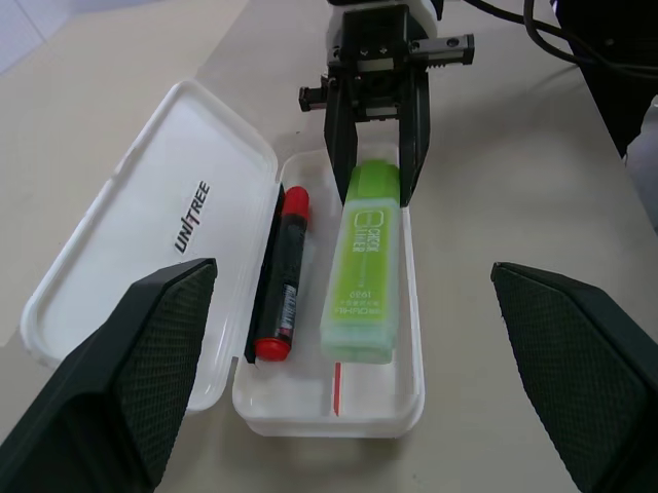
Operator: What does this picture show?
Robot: A robot gripper holds a green-capped bottle-like item over an open white case that has a black and red marker inside, with another gripper's dark fingers at the edges of the view.
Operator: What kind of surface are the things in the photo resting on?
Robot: They are resting on a plain, smooth, light-coloured tabletop.
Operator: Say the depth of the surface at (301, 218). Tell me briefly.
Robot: Somewhere near 26.0 centimeters.
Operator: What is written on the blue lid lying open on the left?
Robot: The lid is white rather than blue, and it reads "UNITREE".
